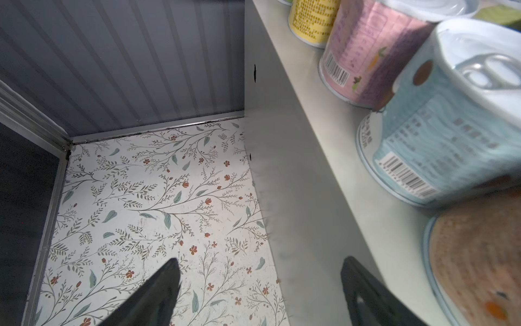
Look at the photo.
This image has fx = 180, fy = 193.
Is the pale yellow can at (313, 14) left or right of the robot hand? right
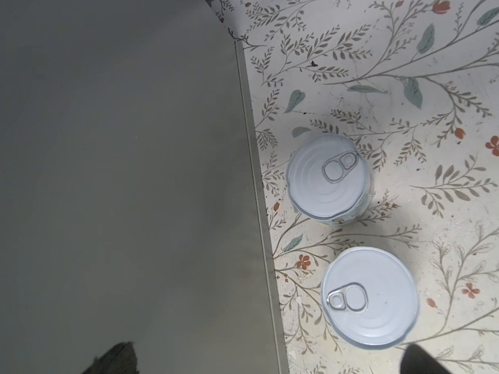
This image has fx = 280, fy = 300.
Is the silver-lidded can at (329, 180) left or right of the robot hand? right
